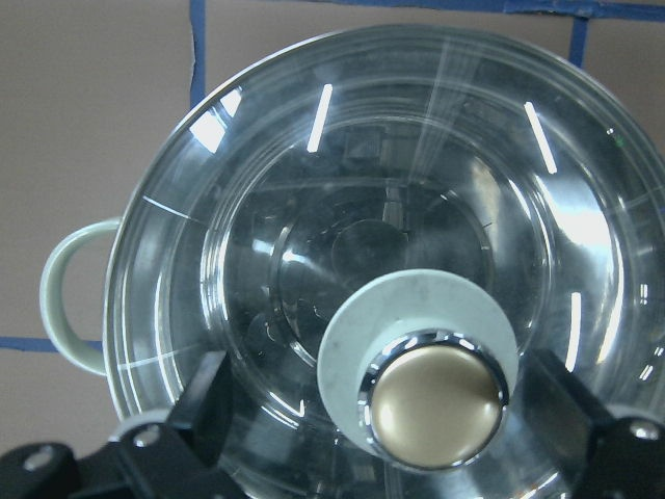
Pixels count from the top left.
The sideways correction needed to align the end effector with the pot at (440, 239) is 4.5 cm right.
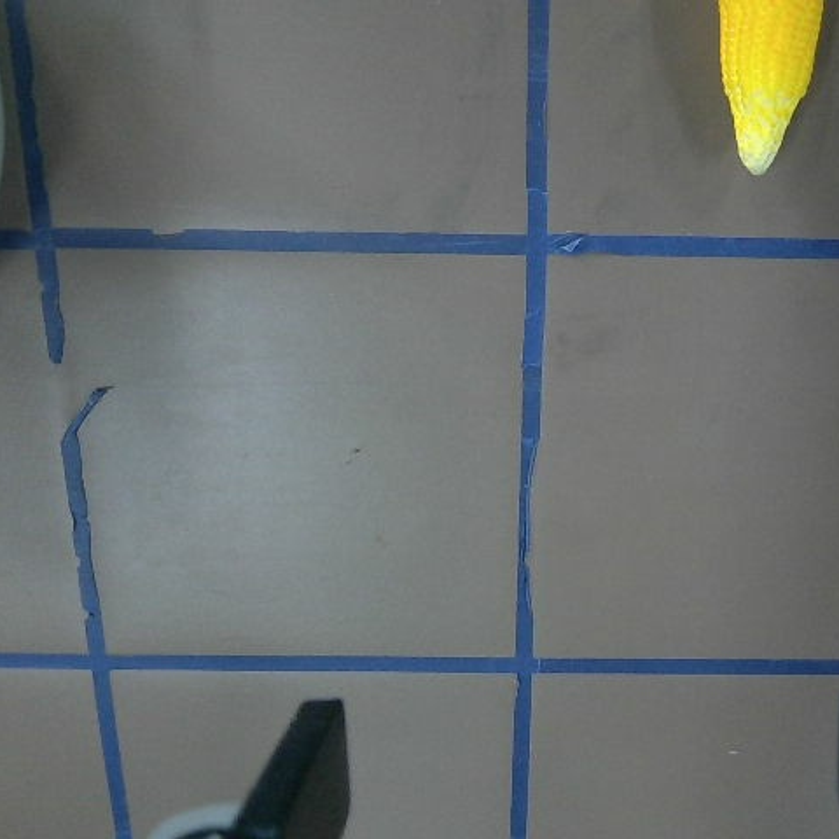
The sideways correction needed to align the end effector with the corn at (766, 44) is 8.7 cm right.
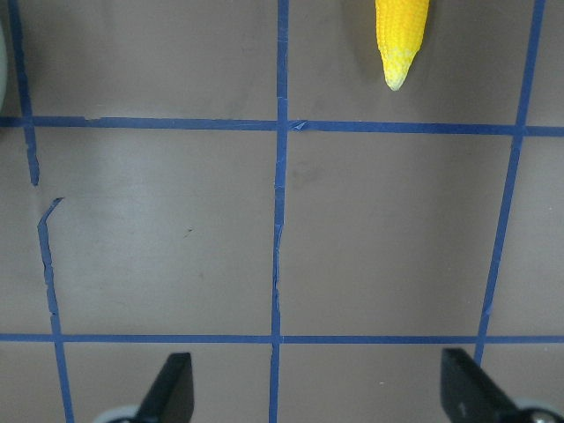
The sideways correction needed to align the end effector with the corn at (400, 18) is 8.2 cm right.
